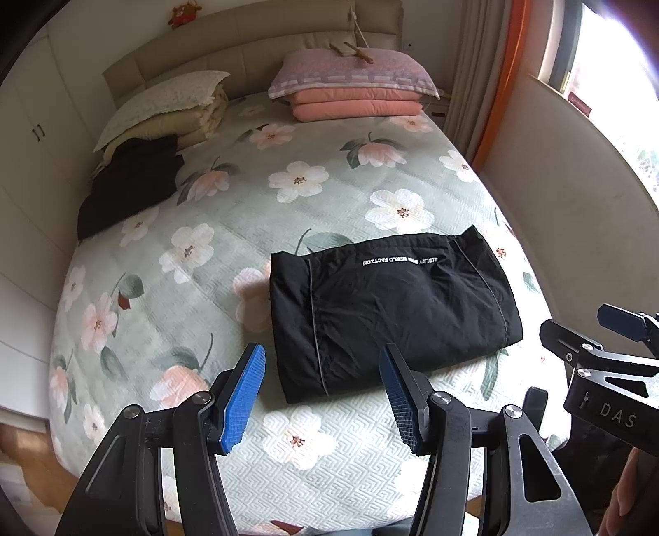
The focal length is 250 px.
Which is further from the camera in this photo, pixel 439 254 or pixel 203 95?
pixel 203 95

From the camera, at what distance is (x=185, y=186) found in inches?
31.32

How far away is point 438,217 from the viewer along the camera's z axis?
67.6 centimetres

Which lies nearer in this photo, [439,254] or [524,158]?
[439,254]

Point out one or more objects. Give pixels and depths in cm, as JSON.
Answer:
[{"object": "floral bedspread", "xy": [247, 206], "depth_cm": 73.7}]

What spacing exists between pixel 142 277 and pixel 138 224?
0.24 m

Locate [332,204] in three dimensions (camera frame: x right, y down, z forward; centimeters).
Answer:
(1.7, -22.0, 71.9)

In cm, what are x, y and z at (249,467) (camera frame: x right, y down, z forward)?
(-15.2, 37.1, 38.6)

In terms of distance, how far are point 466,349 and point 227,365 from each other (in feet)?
1.61

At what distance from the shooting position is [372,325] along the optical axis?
42.9cm

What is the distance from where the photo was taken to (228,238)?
2.232 feet

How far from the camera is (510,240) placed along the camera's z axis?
2.076 ft

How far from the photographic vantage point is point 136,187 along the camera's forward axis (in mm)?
720

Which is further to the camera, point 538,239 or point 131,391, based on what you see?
point 538,239

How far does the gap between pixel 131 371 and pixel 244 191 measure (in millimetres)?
648

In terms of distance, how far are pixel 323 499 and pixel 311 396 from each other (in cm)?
22.5

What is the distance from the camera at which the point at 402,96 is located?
891 millimetres

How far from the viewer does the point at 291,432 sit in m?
0.43
